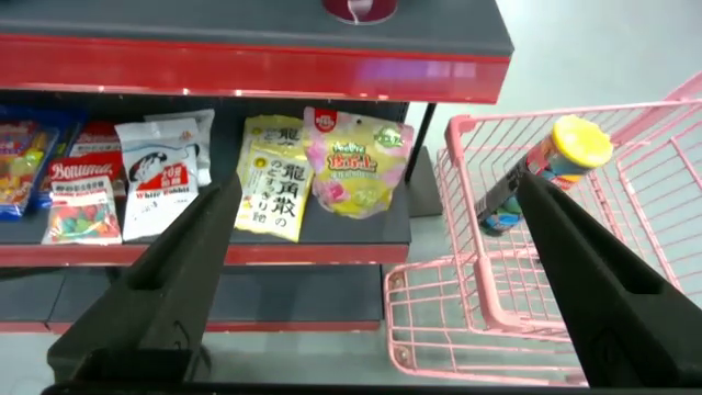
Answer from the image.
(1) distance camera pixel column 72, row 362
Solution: 6.1 centimetres
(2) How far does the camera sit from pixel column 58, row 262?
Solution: 65.1 centimetres
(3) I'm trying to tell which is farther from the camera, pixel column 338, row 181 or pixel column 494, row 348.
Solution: Pixel column 494, row 348
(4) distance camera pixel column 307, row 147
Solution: 58.2 centimetres
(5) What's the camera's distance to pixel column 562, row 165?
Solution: 42.5 centimetres
